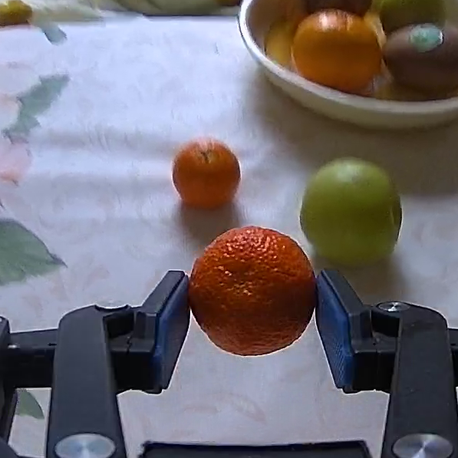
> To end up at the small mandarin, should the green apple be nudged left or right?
left
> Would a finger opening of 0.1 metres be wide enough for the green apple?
Yes.
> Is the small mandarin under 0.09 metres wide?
Yes.
